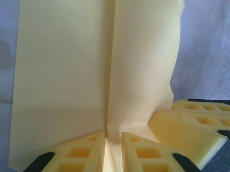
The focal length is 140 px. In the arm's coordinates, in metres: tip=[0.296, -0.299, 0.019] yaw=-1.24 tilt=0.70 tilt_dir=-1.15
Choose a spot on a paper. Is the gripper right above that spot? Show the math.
Paper: at (65, 71)
Where the gripper would land: (110, 136)
Error right in the picture ≈ -0.024 m
Error up in the picture ≈ 0.050 m
Picture right, in the arm's axes = (cos(yaw), sin(yaw)) = (cos(-1.24), sin(-1.24)) = (0.325, -0.946)
Picture up, in the arm's axes = (-sin(yaw), cos(yaw)) = (0.946, 0.325)
Move = error right × picture right + error up × picture up = -0.024 × (0.325, -0.946) + 0.050 × (0.946, 0.325) = (0.040, 0.039) m
Target = tip + move = (0.296, -0.299) + (0.040, 0.039) = (0.336, -0.260) m
Distance to move = √(0.040² + 0.039²) = 0.056 m
Lined up (within 0.02 m)? 0.056 ≥ 0.02, so no
